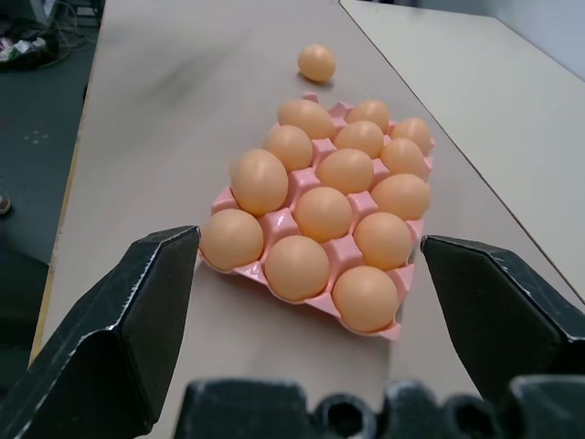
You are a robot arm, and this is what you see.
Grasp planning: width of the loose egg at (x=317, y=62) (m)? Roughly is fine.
0.05
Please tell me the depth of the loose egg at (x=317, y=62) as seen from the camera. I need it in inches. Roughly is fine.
17
